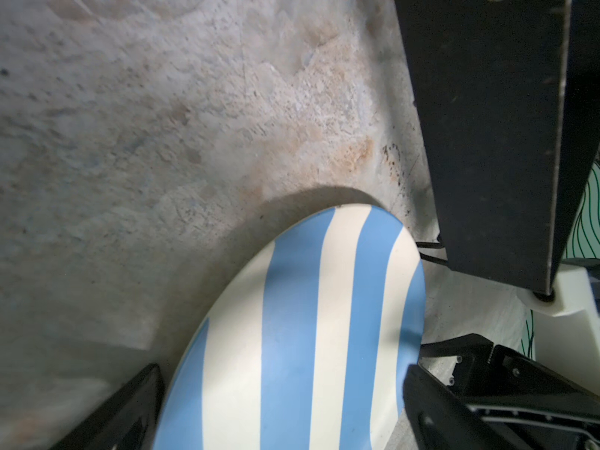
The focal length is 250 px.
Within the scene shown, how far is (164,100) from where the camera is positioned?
0.265 ft

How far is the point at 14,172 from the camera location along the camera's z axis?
61 millimetres

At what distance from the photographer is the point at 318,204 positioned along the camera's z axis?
132 millimetres

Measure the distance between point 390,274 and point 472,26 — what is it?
124 mm

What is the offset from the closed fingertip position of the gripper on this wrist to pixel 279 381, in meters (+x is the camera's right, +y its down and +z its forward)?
(-0.003, 0.019, 0.030)

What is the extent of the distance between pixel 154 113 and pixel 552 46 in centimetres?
13.2

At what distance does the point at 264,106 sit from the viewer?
0.104 m

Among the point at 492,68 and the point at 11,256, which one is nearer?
the point at 11,256

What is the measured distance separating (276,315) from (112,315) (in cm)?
6.4

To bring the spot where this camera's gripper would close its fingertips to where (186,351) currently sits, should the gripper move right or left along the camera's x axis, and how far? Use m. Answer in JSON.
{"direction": "left", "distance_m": 0.035}

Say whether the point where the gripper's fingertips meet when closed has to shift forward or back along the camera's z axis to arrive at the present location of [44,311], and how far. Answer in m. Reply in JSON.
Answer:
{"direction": "back", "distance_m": 0.025}

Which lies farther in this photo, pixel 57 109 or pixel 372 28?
pixel 372 28

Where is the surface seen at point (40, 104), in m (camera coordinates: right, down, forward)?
(-0.068, -0.030, 0.062)

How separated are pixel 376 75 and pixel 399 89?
25 millimetres

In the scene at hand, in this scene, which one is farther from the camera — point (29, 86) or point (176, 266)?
point (176, 266)

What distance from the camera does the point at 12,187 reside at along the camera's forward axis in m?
0.061

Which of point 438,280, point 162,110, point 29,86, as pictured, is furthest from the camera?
point 438,280

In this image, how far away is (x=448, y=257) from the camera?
0.186 meters

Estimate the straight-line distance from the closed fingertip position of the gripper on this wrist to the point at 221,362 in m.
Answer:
0.026

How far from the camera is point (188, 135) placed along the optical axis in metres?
0.087

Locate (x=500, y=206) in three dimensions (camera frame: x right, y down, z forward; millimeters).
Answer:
(102, -9, 137)

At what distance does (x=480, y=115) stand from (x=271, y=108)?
0.297ft

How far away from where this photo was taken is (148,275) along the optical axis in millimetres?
85

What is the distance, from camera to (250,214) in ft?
0.350

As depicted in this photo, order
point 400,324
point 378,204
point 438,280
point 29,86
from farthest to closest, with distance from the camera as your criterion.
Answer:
point 438,280 > point 400,324 > point 378,204 > point 29,86

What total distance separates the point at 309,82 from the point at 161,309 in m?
0.109

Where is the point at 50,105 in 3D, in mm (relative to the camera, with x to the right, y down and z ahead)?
(-67, -30, 63)
